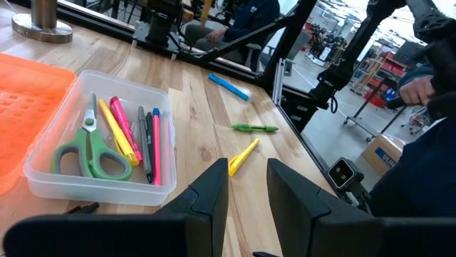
(1) With y measured upward from the image's bottom edge, which of the dark pen seen at <141, 116> or the black pen seen at <151, 175> comes first when sorting by y descending?
Solution: the dark pen
(2) Should someone behind the camera, looking the same way, grab the pink pen seen at <117, 111> with their left or right hand to avoid reaching across their body?
Solution: left
